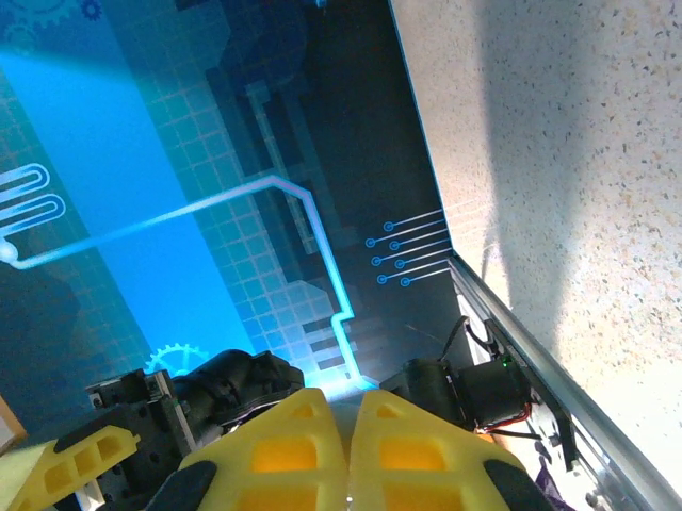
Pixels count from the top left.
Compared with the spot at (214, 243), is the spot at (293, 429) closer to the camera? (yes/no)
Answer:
Yes.
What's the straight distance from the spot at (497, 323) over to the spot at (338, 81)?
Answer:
~43.8 cm.
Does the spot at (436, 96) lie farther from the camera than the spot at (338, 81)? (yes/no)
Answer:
No.
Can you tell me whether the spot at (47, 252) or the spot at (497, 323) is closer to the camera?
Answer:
The spot at (497, 323).
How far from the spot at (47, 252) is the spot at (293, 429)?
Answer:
~85.0 cm.
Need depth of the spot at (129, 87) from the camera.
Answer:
~66.1 cm.
